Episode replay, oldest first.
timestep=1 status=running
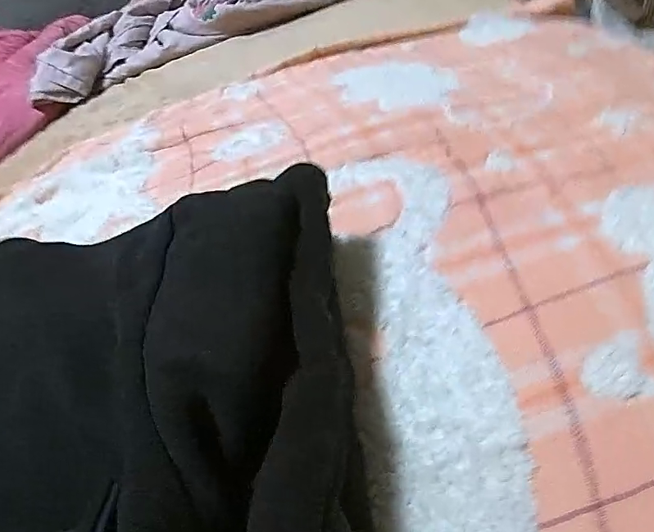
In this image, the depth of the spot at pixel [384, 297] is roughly 19.2 cm.
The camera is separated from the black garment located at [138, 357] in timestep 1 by 12.9 cm.
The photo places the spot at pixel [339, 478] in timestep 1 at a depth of 10.7 cm.
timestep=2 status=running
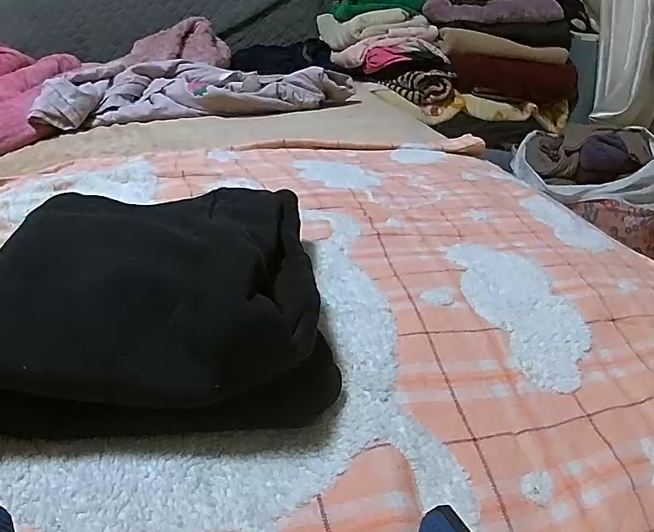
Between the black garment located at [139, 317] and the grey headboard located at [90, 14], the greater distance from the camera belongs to the grey headboard.
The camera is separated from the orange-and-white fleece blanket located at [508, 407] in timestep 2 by 23.6 cm.
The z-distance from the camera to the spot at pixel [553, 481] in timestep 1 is 11.6 cm.
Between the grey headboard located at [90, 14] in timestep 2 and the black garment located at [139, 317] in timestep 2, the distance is 208.9 cm.
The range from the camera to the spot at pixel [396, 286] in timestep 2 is 33.2 cm.
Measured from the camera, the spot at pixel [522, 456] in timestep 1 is 12.4 cm away.
